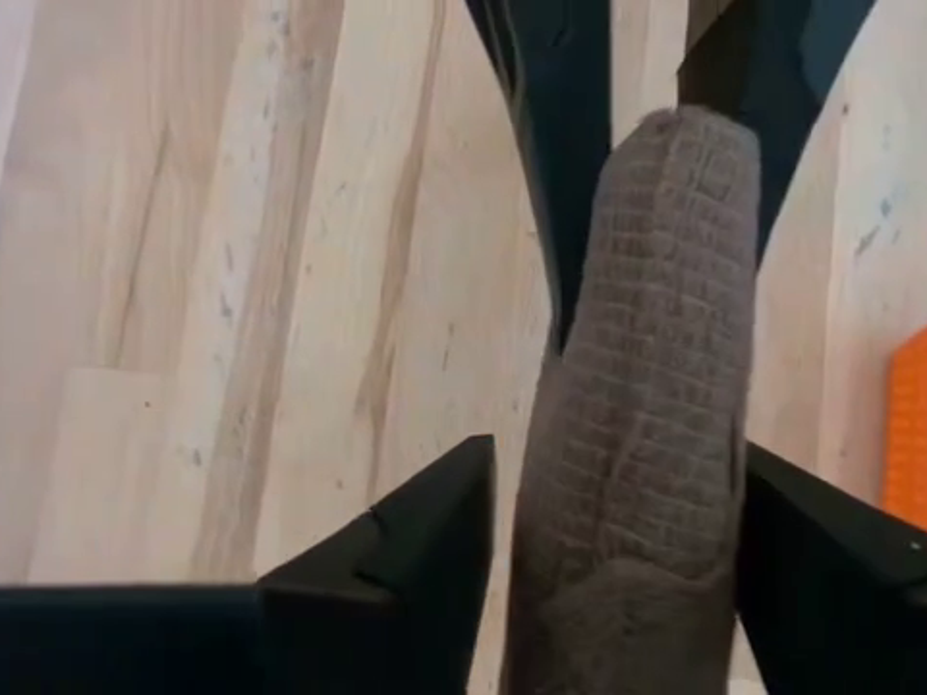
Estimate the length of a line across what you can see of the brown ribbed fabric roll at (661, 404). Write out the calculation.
True size ≈ 2.7 cm
Opposite edges: (538, 397), (742, 410)
Size in the image = √((742 − 538)² + (410 − 397)²) = 204 px
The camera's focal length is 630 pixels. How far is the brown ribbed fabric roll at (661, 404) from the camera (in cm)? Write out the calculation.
Distance = focal length × true size / size in the image = 630 × 2.7 / 204 = 8.3 cm
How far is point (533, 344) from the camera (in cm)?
27.0
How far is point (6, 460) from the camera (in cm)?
26.3
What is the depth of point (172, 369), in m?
0.268
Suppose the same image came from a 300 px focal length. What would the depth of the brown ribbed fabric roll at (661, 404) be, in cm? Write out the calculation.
Distance = focal length × true size / size in the image = 300 × 2.7 / 204 = 4.0 cm
